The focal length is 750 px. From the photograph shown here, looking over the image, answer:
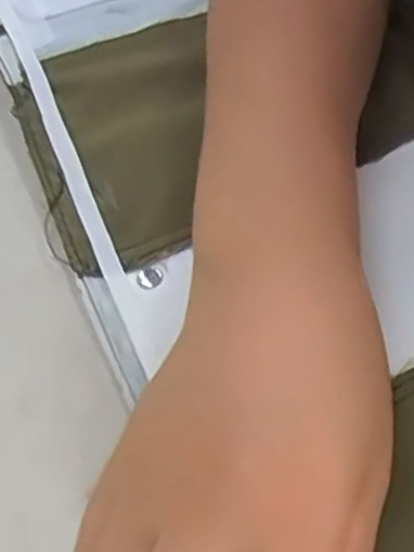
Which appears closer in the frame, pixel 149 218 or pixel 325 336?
pixel 325 336

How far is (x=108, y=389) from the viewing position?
287mm

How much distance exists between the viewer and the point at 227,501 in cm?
19.2

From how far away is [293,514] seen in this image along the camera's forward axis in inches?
7.50

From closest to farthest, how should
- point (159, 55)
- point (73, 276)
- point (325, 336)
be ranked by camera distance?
point (325, 336)
point (73, 276)
point (159, 55)

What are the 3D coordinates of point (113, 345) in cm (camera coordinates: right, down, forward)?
(-3.5, 2.6, 29.3)

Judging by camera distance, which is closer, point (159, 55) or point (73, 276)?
point (73, 276)

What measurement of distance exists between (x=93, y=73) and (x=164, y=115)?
4.3cm

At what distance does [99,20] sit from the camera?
0.372 metres

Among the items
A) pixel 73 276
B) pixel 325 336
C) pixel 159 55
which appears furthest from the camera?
pixel 159 55

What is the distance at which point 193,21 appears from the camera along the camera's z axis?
366 millimetres

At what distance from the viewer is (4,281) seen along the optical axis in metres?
0.314

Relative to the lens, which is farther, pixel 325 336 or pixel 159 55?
pixel 159 55

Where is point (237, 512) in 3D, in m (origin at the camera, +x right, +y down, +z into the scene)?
(0.008, 0.057, 0.191)

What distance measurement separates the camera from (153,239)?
1.024 ft

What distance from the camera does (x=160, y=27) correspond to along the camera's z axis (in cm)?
36.7

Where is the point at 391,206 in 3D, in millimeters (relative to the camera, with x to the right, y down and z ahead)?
(77, -29, 306)

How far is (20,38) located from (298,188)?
0.634ft

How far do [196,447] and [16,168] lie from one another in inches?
7.30

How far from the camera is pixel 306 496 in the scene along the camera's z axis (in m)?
0.192

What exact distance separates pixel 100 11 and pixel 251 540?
0.915 ft

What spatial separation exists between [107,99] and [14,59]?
0.051 m
